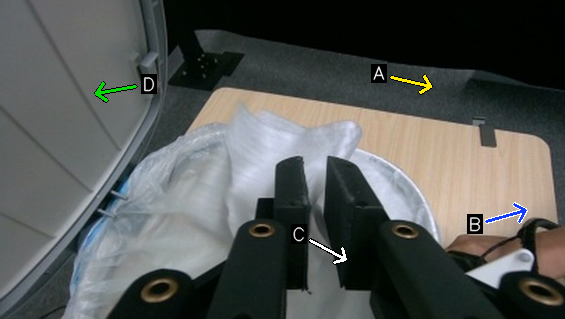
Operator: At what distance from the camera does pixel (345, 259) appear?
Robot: 3.1 inches.
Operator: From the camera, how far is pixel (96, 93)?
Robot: 6.6 inches.
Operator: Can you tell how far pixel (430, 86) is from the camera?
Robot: 55.5 inches.
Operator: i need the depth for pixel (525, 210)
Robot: 15.8 inches.
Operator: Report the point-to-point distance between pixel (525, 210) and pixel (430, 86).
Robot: 45.2 inches.
